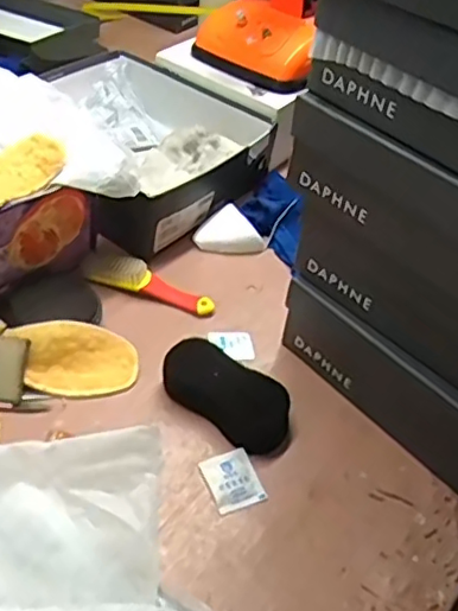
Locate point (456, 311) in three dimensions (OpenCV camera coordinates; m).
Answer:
(0.176, 0.002, 0.545)

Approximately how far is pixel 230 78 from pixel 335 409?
0.476m

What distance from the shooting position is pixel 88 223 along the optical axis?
2.442 feet

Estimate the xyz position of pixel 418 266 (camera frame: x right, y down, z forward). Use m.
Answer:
(0.148, -0.032, 0.543)

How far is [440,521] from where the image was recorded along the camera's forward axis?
633 mm

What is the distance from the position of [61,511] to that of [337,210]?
0.318 metres

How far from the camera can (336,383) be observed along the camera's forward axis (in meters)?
0.708

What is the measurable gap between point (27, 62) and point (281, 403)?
65.1 centimetres

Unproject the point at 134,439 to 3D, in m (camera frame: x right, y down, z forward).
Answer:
(-0.066, 0.090, 0.485)

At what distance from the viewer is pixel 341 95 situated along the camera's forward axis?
0.529 meters

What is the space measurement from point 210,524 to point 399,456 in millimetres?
190

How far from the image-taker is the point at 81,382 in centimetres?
67.5

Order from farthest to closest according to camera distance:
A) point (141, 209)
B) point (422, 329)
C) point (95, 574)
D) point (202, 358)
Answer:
point (141, 209) → point (202, 358) → point (422, 329) → point (95, 574)

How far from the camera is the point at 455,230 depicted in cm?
50.3

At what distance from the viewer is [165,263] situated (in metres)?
0.797

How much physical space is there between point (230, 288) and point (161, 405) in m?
0.170

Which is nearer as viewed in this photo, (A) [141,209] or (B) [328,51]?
(B) [328,51]

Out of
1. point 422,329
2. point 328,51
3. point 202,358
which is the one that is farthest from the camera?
point 202,358

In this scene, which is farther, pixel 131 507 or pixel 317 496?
pixel 317 496

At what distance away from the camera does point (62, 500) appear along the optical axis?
0.481 meters

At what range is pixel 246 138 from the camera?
92.9cm

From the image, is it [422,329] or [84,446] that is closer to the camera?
[84,446]

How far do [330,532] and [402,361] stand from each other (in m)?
0.155
